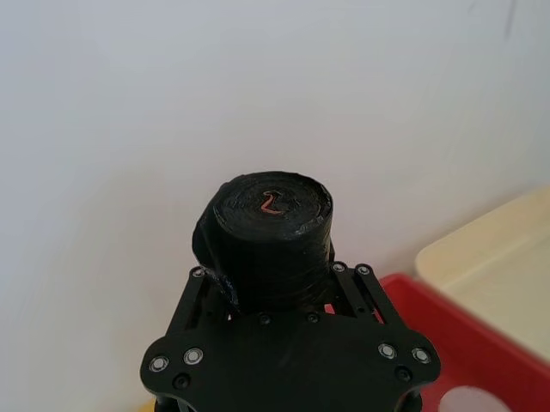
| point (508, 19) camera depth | 17.4 in |
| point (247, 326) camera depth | 4.5 in |
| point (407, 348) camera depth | 4.2 in |
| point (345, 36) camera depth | 13.4 in |
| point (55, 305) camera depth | 11.7 in |
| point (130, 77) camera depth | 10.5 in |
